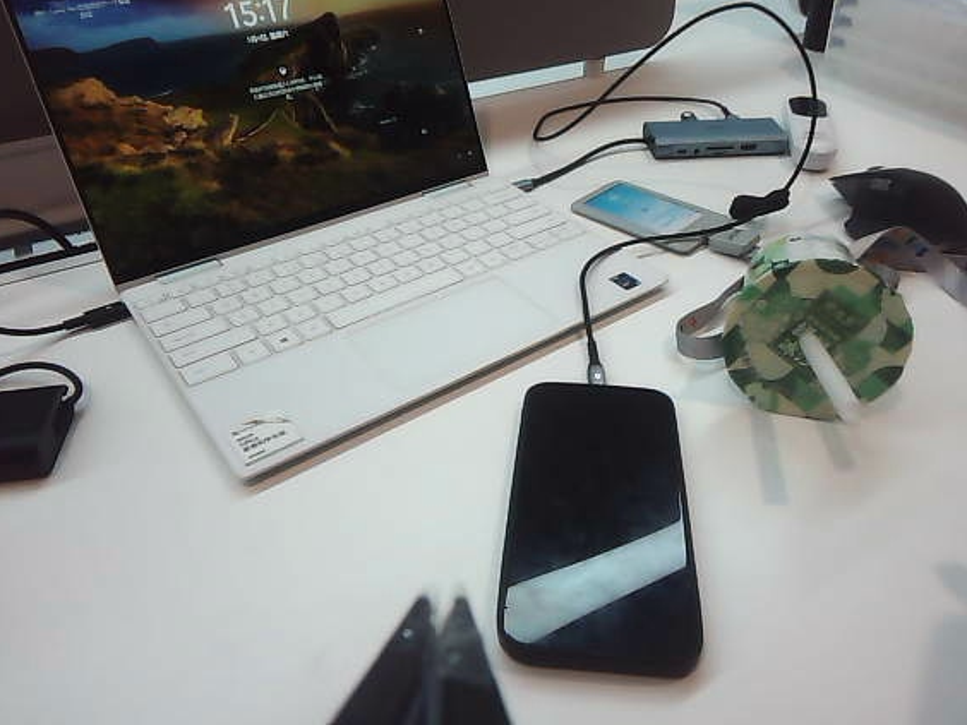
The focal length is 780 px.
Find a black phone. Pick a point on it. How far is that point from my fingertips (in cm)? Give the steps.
Where the fingertips would meet: pixel (442, 627), depth ≈ 9.5 cm
Black phone: pixel (600, 523), depth ≈ 34.8 cm
Ahead = object depth − fingertip depth = 34.8 − 9.5 = 25.3 cm
Right of the fingertips ≈ 4.6 cm
Down from the fingertips ≈ 5.5 cm
Distance = √(ahead² + right² + down²) = √(25.3² + 4.6² + 5.5²) = 26.3 cm
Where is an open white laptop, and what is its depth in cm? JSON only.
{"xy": [324, 263], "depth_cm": 53.4}
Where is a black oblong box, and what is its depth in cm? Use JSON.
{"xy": [7, 431], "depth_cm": 38.0}
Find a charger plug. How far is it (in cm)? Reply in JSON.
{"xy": [595, 371], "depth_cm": 44.3}
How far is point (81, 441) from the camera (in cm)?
40.3
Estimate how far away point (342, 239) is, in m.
0.561
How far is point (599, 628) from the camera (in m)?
0.307
